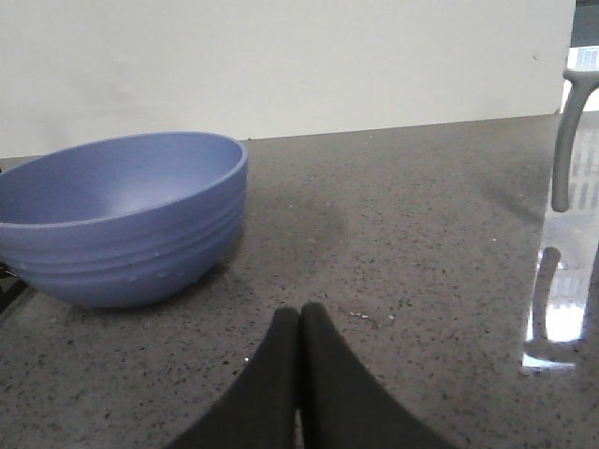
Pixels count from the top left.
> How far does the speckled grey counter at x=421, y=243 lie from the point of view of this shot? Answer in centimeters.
30.3 cm
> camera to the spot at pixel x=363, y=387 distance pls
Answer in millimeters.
77 mm
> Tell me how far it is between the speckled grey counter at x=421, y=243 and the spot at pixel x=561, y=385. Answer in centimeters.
12.8 cm
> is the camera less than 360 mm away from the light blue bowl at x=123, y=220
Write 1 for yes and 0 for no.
1
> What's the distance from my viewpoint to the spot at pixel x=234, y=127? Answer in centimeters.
55.9 cm
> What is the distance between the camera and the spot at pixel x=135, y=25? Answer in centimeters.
51.1 cm
